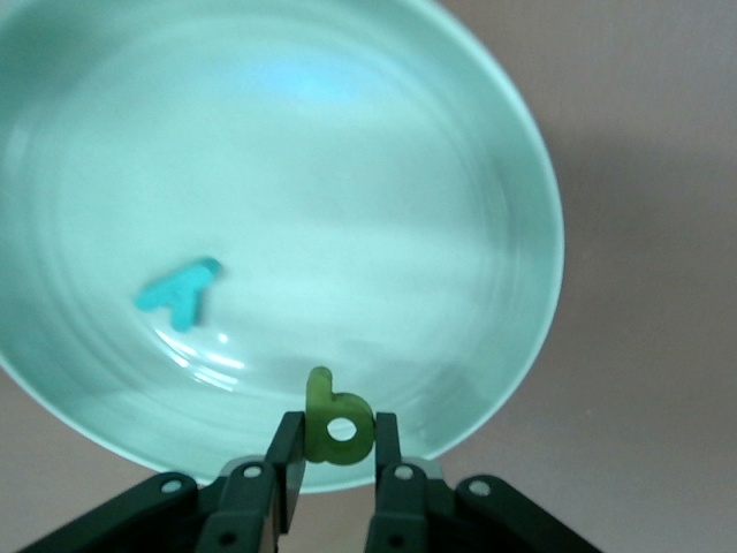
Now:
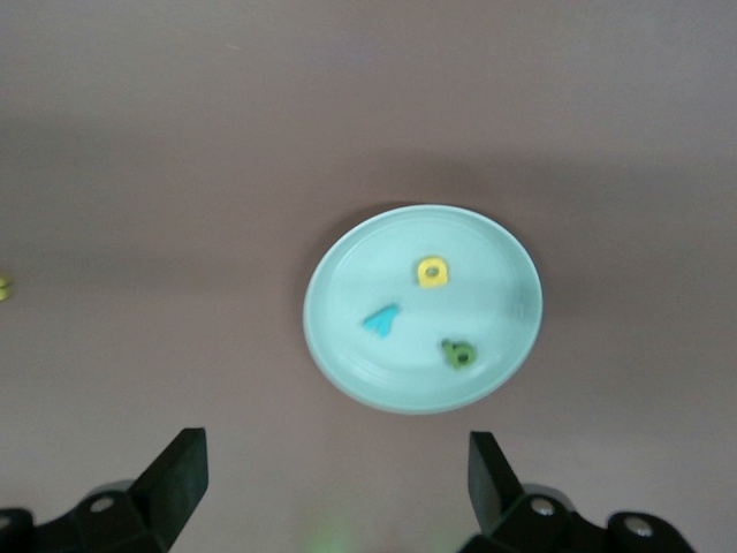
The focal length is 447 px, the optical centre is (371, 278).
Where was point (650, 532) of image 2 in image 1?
on the gripper
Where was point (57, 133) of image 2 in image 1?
out of view
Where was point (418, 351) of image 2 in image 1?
[268, 370]
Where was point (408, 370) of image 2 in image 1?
[247, 405]
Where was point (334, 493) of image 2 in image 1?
out of view
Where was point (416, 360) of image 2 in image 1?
[264, 386]
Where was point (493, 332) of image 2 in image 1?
[431, 346]
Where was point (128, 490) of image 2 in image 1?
on the gripper
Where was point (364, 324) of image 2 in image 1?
[136, 298]
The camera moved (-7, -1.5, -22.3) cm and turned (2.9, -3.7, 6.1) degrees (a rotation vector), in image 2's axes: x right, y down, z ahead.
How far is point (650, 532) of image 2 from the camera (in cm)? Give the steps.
In image 1: it moves with the camera, so can't triangulate
Depth by eye ≈ 9.2 cm
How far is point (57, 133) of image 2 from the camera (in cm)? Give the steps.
In image 1: out of view, so can't triangulate
Depth by eye ≈ 33.2 cm
